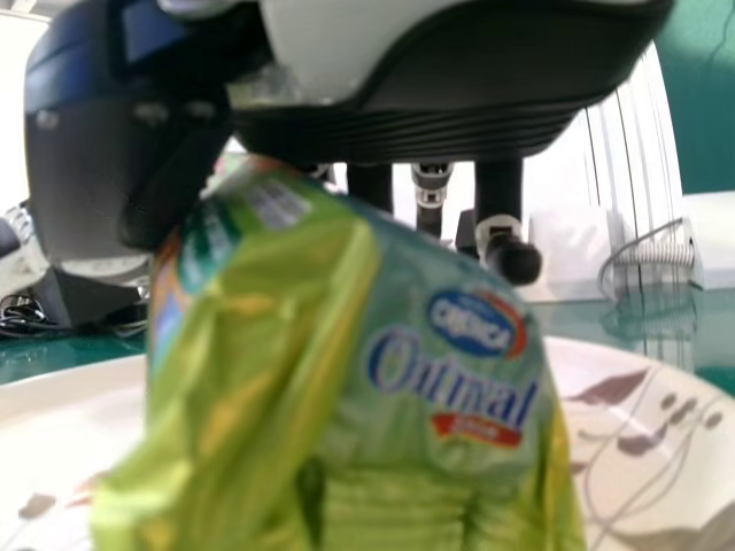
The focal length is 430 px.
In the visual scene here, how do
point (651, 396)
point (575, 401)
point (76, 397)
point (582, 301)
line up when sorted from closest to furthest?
point (651, 396) < point (575, 401) < point (76, 397) < point (582, 301)

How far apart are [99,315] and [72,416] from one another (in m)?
0.390

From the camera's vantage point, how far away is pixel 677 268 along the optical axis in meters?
0.399

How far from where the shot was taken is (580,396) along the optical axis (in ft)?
0.431

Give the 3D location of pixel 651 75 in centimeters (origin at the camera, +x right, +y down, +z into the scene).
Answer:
(29.5, -22.8, 42.2)

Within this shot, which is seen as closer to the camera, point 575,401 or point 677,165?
point 575,401

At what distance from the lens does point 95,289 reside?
47.4 cm

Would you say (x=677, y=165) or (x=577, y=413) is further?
(x=677, y=165)

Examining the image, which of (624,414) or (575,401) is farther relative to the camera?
(575,401)

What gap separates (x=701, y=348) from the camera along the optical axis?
202 mm

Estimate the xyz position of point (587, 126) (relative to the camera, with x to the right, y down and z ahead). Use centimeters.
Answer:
(22.1, -16.9, 46.3)

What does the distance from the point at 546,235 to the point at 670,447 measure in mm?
379

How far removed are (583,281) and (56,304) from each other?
63.7 cm

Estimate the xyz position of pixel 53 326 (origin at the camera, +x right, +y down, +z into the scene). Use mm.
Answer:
(-506, 83, 502)

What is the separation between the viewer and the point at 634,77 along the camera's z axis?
1.416ft

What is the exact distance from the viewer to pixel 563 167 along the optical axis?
48.0 centimetres

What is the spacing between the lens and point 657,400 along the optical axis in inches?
4.07

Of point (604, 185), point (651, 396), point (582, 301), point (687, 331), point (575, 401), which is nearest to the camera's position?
point (651, 396)

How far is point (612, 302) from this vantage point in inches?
14.25

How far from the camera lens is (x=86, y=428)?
0.508 feet

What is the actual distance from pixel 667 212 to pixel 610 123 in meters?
0.123

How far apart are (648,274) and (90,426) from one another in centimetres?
50.1

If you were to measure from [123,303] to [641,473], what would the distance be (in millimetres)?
601
